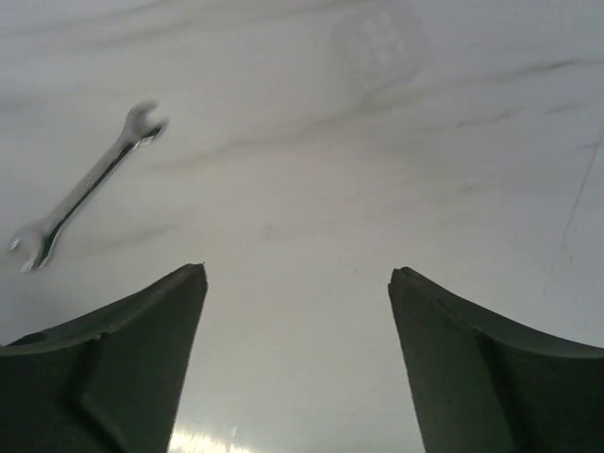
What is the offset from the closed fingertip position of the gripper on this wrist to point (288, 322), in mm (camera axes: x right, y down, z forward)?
(-7, 55, 143)

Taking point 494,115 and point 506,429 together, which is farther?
point 494,115

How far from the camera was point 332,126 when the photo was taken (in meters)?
0.297

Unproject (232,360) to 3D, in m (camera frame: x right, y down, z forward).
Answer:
(-0.056, 0.103, 0.289)

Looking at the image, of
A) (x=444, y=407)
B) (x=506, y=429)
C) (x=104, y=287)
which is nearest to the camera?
(x=506, y=429)

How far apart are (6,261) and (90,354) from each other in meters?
0.296

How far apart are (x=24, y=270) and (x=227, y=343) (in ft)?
0.564

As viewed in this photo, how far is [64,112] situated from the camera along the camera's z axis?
294 mm

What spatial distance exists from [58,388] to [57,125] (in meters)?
0.303

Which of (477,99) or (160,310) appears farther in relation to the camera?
(477,99)

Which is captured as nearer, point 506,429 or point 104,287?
point 506,429

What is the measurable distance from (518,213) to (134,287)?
313 millimetres

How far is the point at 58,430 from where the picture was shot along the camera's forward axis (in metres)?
0.064

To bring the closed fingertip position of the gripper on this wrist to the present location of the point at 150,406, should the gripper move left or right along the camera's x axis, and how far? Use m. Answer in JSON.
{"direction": "left", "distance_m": 0.035}

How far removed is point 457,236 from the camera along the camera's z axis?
29.7cm

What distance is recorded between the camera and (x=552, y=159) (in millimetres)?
299

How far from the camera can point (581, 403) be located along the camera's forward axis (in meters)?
0.054

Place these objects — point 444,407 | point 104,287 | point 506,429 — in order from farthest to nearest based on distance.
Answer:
point 104,287 > point 444,407 > point 506,429

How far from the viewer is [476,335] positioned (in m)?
0.080

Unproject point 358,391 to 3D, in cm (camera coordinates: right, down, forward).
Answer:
(4.2, 12.8, 29.1)

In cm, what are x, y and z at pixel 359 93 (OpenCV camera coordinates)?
(4.4, -10.9, 29.8)

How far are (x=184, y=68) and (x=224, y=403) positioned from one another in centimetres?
26.8

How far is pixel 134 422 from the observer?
88 mm

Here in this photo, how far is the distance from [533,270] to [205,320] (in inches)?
10.48

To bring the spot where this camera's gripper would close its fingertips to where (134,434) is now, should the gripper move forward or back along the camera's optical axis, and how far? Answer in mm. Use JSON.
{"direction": "back", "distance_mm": 61}

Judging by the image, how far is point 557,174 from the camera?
0.980ft

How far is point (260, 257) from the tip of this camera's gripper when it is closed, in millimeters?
147
